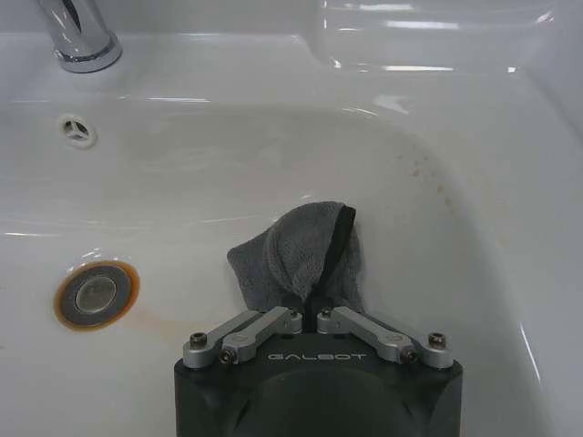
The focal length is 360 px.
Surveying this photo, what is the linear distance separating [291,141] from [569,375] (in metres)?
0.208

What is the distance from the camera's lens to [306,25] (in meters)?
0.291

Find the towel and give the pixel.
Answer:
(301,254)

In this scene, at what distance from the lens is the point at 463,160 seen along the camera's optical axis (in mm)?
213

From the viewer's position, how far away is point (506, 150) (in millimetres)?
216

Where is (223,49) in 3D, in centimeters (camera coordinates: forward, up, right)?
(29.4, 14.2, -5.2)

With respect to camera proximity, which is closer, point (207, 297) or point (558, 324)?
point (558, 324)

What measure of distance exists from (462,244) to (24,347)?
0.320 m

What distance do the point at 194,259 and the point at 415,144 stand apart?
0.196 m

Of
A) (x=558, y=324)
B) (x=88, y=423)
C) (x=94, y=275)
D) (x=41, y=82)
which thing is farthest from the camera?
(x=94, y=275)

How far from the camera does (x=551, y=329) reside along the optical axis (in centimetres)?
15.3

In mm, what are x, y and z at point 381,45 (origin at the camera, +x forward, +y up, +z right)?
(275, 137, 74)

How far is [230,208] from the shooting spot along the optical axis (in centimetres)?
30.2

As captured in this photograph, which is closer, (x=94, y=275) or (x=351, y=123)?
(x=351, y=123)

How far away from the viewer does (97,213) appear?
0.315 m

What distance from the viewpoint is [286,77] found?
0.273 m

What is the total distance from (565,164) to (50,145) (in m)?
0.361

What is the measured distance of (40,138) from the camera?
0.277m

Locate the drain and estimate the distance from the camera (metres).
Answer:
[93, 294], 0.297 metres
